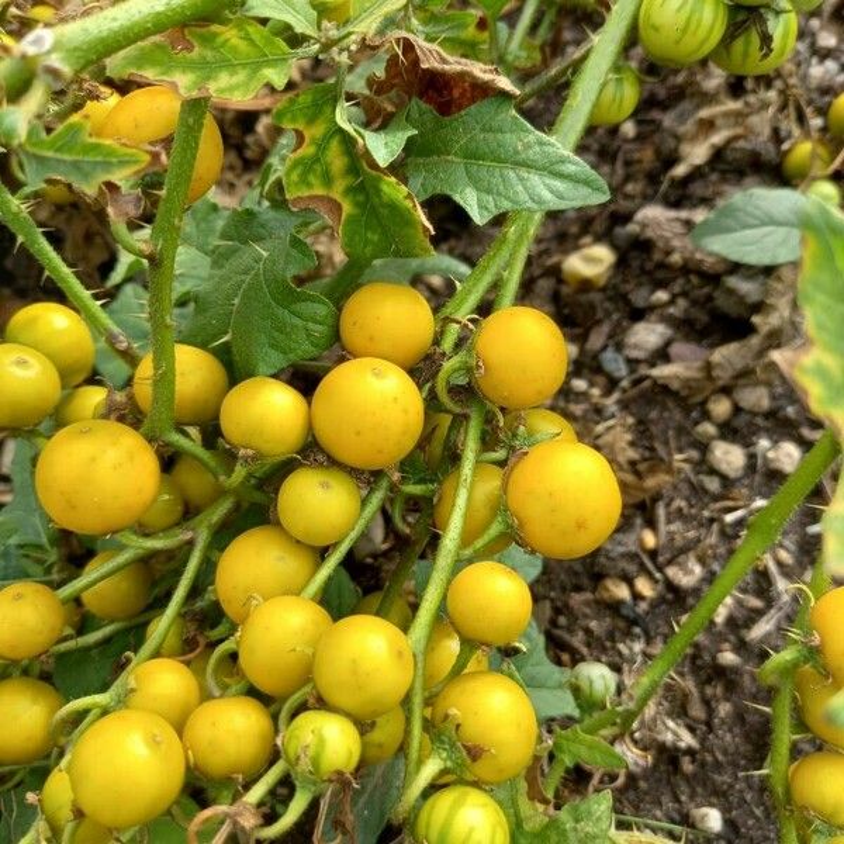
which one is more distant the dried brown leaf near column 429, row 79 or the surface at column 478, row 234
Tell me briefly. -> Farther: the surface at column 478, row 234
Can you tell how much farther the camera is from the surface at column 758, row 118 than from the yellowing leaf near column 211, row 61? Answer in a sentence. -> It's 19.4 centimeters farther away.
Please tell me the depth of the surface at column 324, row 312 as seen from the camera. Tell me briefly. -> Around 39.3 centimeters.
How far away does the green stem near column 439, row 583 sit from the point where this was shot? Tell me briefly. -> 36.1 centimeters.
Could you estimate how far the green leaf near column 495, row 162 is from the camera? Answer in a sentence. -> The camera is 38.1 centimeters from the green leaf near column 495, row 162.
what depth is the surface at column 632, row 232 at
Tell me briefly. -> Estimated at 54.5 centimeters.
